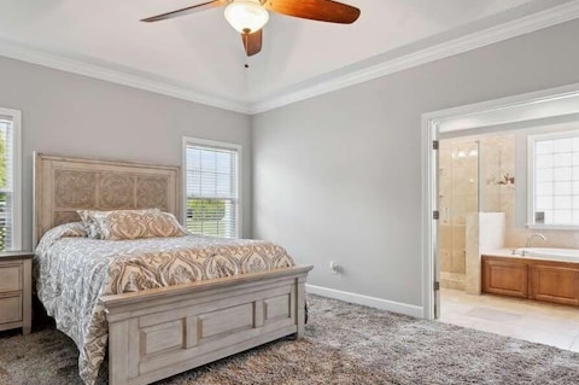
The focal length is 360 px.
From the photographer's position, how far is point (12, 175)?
338cm

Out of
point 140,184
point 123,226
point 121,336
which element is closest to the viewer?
point 121,336

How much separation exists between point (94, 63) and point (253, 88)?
1978 mm

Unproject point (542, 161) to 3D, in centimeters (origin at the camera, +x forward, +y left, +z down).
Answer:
(571, -371, -45)

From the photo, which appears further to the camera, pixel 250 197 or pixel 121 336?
pixel 250 197

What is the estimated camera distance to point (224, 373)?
2.36 meters

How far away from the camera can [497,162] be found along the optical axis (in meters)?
5.97

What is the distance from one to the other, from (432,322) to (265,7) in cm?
315

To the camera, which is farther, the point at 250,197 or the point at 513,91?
the point at 250,197

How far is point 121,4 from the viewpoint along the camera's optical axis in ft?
11.4

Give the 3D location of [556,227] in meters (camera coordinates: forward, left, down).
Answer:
(5.48, -3.80, 0.52)

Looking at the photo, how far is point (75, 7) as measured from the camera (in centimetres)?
329

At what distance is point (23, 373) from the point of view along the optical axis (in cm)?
226

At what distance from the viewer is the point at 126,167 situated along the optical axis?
411 cm

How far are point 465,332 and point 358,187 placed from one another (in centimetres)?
181

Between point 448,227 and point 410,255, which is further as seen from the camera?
point 448,227

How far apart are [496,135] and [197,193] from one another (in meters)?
4.60

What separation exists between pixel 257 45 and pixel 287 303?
6.79 feet

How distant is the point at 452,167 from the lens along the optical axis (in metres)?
6.17

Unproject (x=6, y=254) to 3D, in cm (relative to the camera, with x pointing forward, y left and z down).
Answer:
(297, 246, 53)

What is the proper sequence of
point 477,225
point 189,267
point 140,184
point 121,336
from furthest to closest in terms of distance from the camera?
point 477,225
point 140,184
point 189,267
point 121,336

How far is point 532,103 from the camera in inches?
129

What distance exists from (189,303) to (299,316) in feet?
3.63
